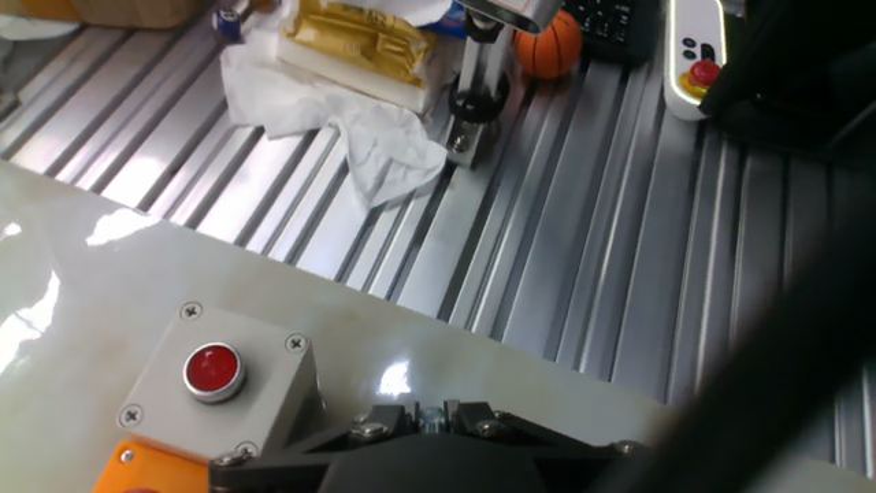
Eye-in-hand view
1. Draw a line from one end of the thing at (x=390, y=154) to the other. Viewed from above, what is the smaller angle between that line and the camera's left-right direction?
35°
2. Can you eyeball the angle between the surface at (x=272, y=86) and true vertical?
78°
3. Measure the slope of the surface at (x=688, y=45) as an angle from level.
0°
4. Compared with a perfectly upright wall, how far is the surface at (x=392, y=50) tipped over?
24°
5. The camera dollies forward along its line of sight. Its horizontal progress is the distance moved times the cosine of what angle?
57°
